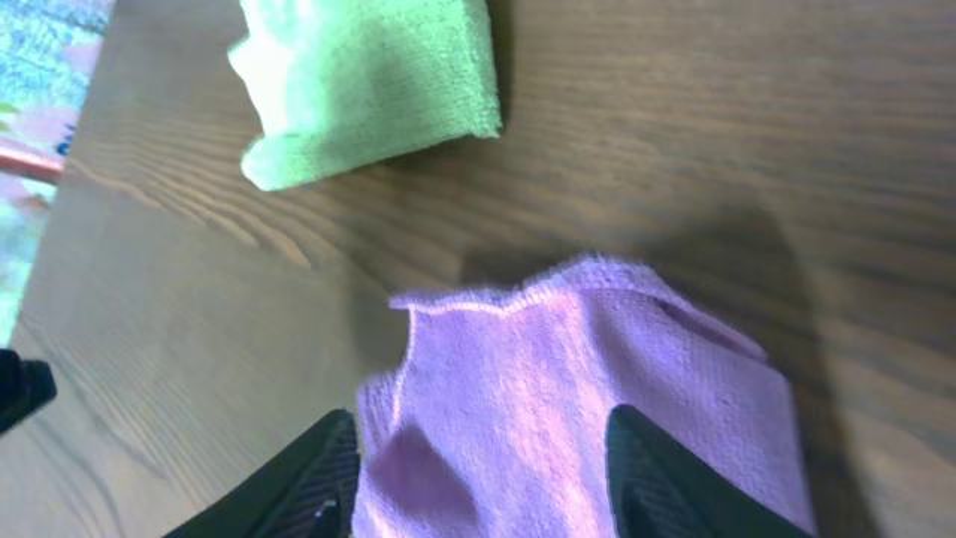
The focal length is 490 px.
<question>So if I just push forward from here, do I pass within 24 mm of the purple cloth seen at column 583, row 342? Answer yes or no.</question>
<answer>no</answer>
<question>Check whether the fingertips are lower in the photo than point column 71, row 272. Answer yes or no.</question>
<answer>yes</answer>
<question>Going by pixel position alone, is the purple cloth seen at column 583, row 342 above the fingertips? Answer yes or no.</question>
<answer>yes</answer>
